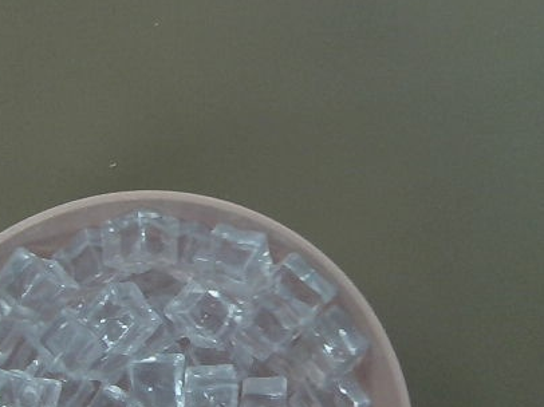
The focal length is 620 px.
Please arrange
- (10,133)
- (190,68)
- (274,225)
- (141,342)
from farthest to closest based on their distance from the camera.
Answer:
(190,68)
(10,133)
(141,342)
(274,225)

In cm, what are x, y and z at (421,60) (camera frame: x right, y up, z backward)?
(8.5, 8.1, -36.4)

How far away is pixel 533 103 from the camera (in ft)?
1.221

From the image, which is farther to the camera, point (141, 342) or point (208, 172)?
point (208, 172)

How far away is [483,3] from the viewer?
375 millimetres

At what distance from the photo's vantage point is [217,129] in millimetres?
339

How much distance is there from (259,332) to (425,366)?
0.125 m

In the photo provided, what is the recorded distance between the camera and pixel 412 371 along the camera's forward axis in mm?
340

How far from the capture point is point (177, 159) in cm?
33.3

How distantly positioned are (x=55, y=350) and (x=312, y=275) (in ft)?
0.358

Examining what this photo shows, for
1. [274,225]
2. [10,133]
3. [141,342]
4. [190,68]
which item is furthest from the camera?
[190,68]

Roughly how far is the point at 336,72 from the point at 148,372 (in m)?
0.195

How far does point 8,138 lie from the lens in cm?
31.9

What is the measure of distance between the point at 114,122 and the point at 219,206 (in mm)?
122

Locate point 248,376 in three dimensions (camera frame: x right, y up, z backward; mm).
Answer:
(-10, -77, -274)

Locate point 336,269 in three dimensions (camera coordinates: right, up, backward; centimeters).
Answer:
(2.5, -2.6, -24.1)

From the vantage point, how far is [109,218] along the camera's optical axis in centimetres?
24.6

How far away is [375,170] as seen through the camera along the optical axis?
35.1cm

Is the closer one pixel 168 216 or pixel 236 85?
pixel 168 216

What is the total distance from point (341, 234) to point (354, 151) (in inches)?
1.85

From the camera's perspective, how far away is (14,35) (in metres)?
0.325

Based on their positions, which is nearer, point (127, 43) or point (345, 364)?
point (345, 364)

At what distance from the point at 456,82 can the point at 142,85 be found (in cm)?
17.8
